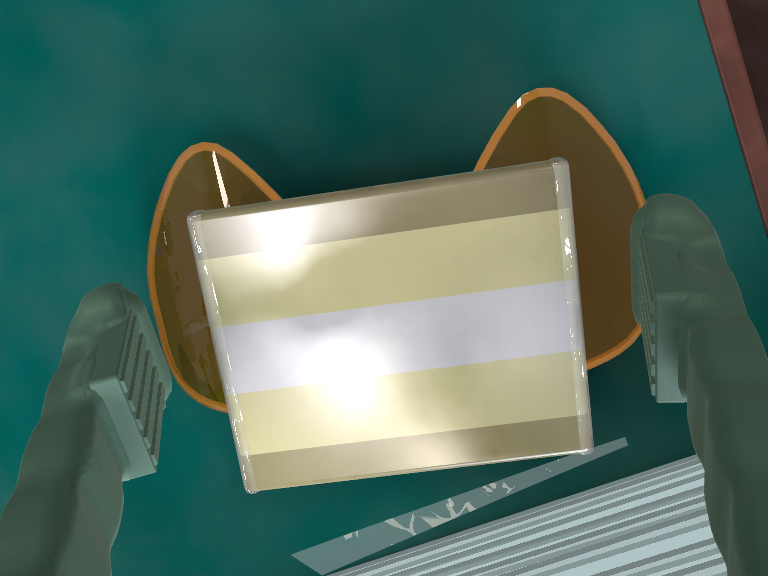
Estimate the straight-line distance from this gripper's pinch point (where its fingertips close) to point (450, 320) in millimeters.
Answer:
21

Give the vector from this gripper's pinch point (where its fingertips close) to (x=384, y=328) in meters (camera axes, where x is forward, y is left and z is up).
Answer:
(0.014, 0.001, -0.008)

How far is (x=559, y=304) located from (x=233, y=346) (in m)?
0.086

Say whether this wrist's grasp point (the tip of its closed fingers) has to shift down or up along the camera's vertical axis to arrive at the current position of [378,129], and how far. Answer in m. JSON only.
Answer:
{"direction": "up", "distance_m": 0.048}

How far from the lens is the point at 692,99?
0.203m

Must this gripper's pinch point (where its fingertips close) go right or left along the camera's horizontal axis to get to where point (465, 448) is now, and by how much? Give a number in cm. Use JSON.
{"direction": "right", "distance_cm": 2.1}

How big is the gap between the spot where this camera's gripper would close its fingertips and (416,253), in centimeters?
1.6

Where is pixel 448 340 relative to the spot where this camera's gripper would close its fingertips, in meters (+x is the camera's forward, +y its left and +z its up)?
(0.014, -0.016, -0.011)

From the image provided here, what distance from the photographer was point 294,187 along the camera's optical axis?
0.213m

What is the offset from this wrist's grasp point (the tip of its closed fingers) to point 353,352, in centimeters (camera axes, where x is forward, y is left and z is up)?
(1.6, 0.9, -1.4)

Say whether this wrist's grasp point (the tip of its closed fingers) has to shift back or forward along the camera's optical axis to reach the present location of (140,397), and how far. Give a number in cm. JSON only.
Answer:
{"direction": "back", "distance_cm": 2.2}

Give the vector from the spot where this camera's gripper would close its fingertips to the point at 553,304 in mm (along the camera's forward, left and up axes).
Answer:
(10, -43, -1)

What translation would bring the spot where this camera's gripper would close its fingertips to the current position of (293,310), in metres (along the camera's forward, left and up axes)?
(0.013, 0.025, -0.003)

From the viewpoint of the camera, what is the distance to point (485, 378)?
19.3 centimetres

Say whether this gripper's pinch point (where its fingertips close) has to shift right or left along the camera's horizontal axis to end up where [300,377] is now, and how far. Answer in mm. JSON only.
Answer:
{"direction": "left", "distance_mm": 23}

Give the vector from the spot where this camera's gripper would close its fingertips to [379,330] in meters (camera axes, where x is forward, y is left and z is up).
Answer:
(0.014, 0.002, -0.008)

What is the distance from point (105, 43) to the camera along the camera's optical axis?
20.6cm

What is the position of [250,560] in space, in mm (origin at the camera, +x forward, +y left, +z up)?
(245, 45, -92)

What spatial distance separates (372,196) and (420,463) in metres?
0.075

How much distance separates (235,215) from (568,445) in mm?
108
